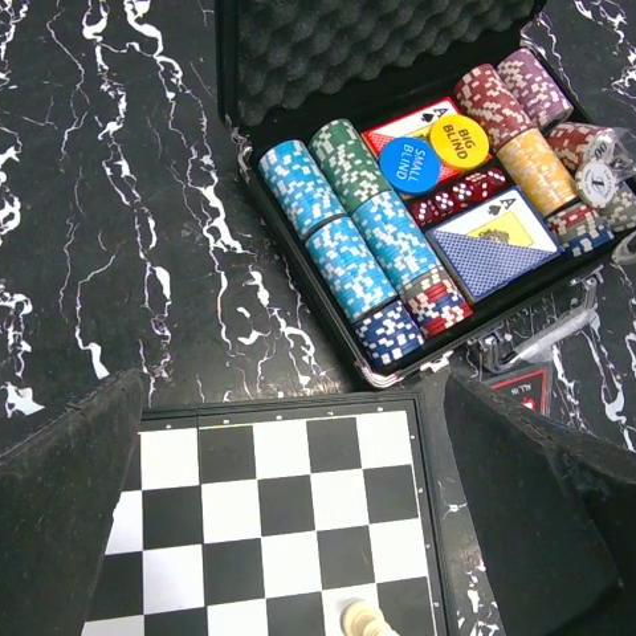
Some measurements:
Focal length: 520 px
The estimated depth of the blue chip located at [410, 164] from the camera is 40.8 cm.
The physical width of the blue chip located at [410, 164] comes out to 4.9 cm.
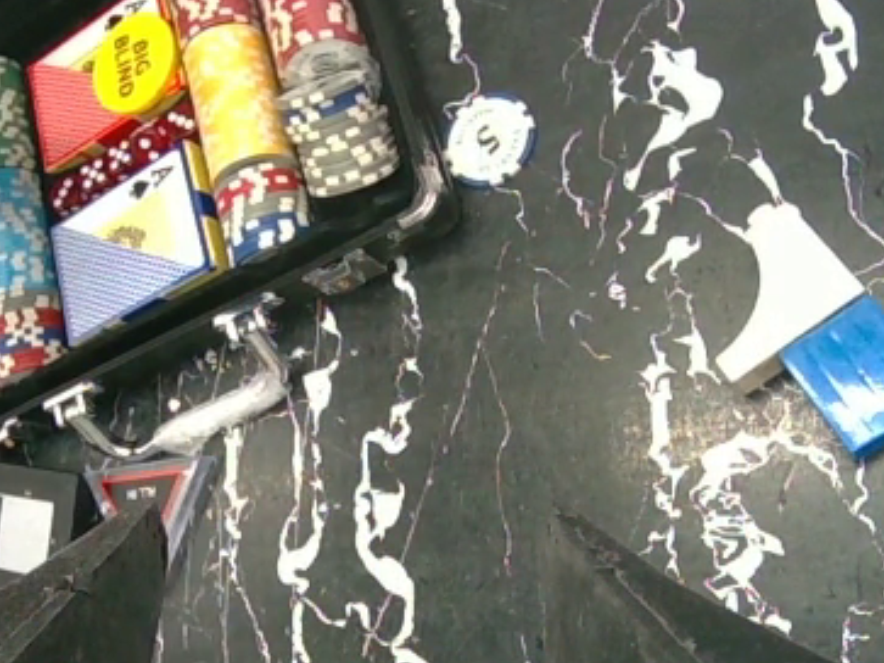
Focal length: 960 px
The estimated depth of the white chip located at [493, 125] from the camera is 39.2 cm.
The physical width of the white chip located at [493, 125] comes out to 3.6 cm.
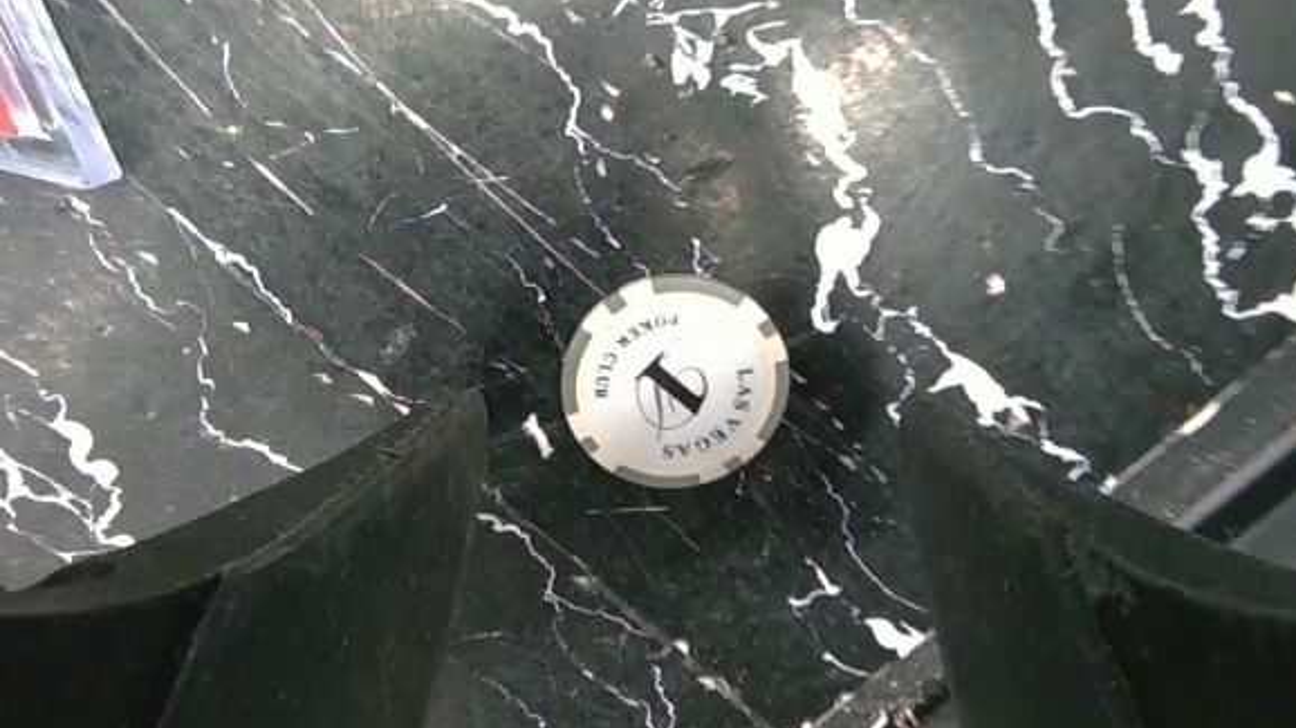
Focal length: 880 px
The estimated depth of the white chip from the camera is 15.5 cm.
